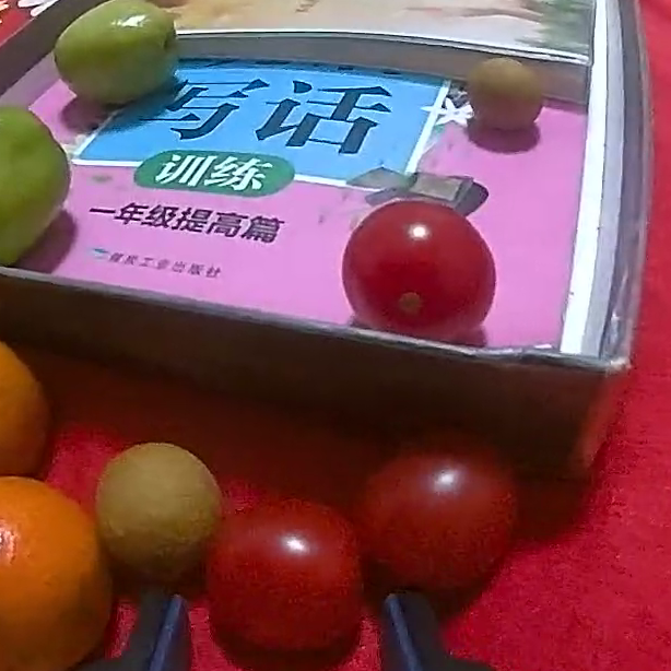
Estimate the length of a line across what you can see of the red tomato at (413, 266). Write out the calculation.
Real size ≈ 3.0 cm
Endpoints: (344, 252), (495, 284)
Size in pixels = √((495 − 344)² + (284 − 252)²) = 154 px
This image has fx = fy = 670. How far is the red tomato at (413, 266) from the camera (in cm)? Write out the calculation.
Distance from the camera = focal length × real size / size in pixels = 670 × 3.0 / 154 = 13.1 cm
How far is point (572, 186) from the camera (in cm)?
16.5
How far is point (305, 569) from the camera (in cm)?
11.2
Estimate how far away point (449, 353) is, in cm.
10.3
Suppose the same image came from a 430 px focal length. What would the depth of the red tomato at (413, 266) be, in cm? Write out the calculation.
Distance from the camera = focal length × real size / size in pixels = 430 × 3.0 / 154 = 8.4 cm
